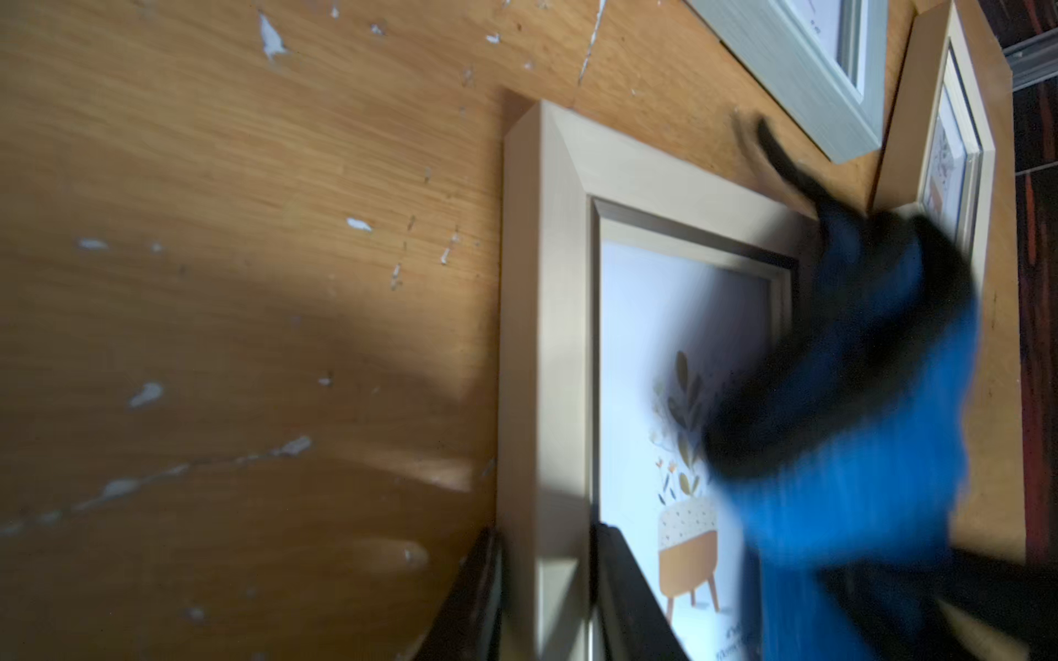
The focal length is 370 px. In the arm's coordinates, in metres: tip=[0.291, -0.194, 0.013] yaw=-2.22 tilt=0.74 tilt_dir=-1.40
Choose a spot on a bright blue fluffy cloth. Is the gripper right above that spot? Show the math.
Bright blue fluffy cloth: at (890, 292)
Going straight down, the gripper lands at: (535, 539)
Error right in the picture ~ 0.095 m
Error up in the picture ~ 0.061 m
Picture right, in the arm's axes = (cos(yaw), sin(yaw)) = (cos(-2.22), sin(-2.22)) = (-0.605, -0.797)
Picture up, in the arm's axes = (-sin(yaw), cos(yaw)) = (0.797, -0.605)
Move = error right * picture right + error up * picture up = 0.095 * (-0.605, -0.797) + 0.061 * (0.797, -0.605) = (-0.009, -0.113) m
New position = tip + move = (0.291, -0.194) + (-0.009, -0.113) = (0.282, -0.307) m
Distance to move = sqrt((-0.009)**2 + (-0.113)**2) = 0.113 m
Lined up (within 0.02 m)? 0.113 >= 0.02, so no
